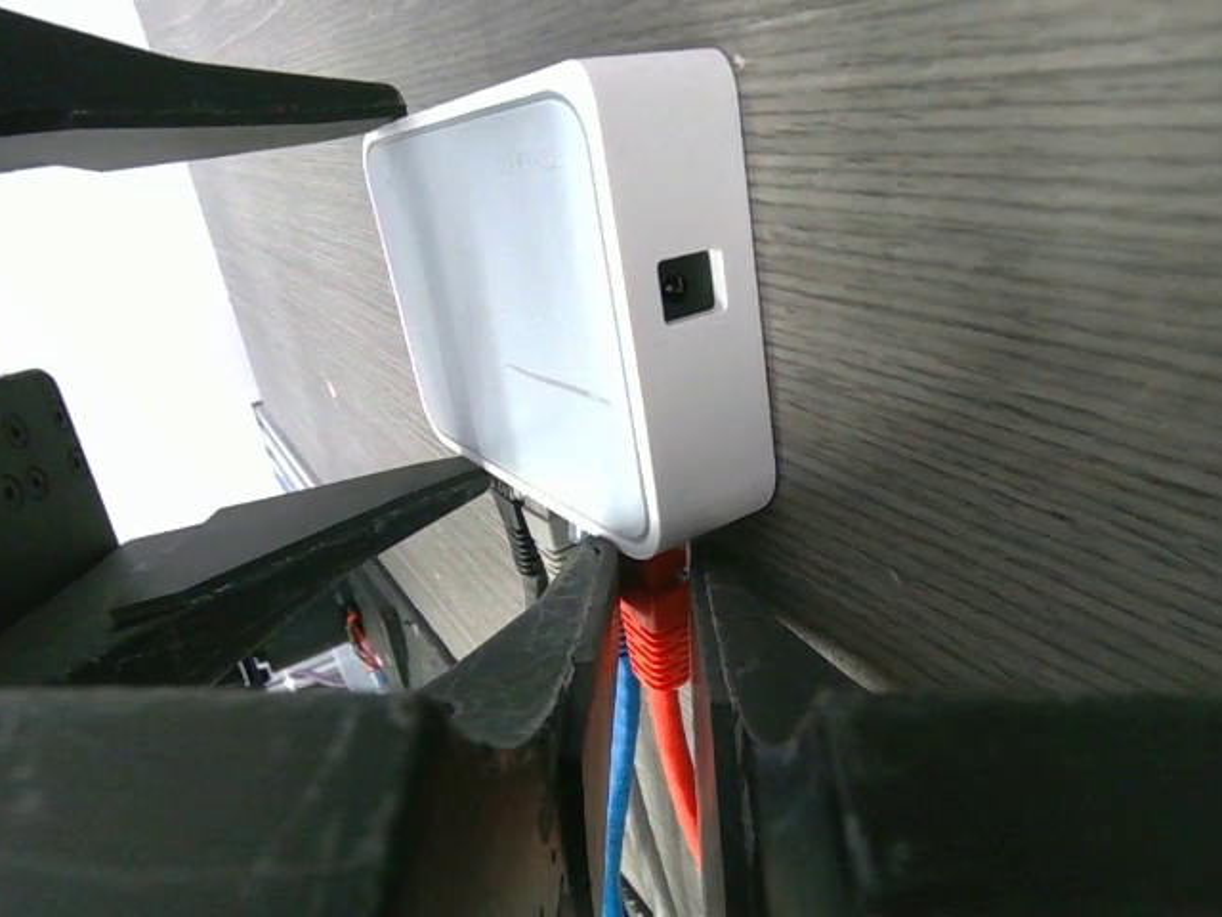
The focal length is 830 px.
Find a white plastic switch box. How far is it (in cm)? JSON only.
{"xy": [558, 190], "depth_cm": 10.7}
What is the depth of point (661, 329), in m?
0.108
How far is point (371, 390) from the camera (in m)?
0.343
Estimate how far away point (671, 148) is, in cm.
10.2
